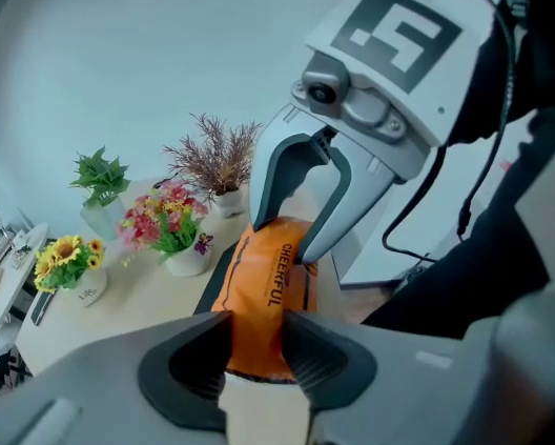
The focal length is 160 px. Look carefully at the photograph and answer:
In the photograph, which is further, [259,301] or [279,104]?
[279,104]

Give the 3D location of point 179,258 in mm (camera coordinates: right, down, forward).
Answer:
(-192, 69, 269)

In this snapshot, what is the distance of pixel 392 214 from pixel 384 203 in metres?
0.08

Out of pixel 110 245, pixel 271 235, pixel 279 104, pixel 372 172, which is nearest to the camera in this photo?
pixel 372 172

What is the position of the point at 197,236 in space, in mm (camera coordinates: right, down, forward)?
(-161, 26, 292)

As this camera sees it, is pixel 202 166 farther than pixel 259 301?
Yes

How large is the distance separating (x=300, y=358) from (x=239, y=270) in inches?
2.95

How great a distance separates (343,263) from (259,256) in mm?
974

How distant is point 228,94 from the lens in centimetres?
58.7

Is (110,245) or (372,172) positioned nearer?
(372,172)

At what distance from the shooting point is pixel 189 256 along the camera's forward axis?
0.28 m

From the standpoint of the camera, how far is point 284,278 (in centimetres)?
10.8

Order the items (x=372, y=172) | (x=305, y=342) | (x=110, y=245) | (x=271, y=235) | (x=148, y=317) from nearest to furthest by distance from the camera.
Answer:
(x=305, y=342) → (x=372, y=172) → (x=271, y=235) → (x=148, y=317) → (x=110, y=245)

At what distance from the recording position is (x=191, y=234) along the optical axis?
293 mm

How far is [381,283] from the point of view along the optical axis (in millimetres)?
1020

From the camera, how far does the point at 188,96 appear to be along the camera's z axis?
0.56 metres

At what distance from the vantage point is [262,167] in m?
0.13

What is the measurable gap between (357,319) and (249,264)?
1144 mm

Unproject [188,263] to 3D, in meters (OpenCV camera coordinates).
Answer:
(-0.179, 0.082, 0.284)

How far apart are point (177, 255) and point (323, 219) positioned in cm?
27.9

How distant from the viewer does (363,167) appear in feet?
0.32

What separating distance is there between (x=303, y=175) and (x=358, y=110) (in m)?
0.09

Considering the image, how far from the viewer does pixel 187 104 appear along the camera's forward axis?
580 mm
